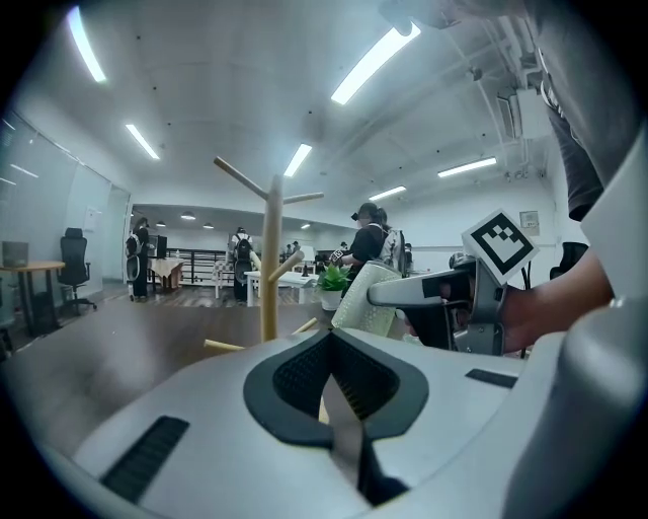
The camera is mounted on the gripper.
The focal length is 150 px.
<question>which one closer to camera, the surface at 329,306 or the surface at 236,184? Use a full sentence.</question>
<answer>Comparing the surface at 329,306 with the surface at 236,184, the nearer to the camera is the surface at 329,306.</answer>
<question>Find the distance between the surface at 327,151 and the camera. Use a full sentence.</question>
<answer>The estimated depth of the surface at 327,151 from the camera is 328 cm.</answer>
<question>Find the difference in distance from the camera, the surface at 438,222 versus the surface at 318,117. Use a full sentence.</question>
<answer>The camera's distance to the surface at 438,222 is greater than its distance to the surface at 318,117 by 163 cm.</answer>
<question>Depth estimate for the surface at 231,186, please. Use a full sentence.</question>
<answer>The range from the camera to the surface at 231,186 is 358 cm.</answer>
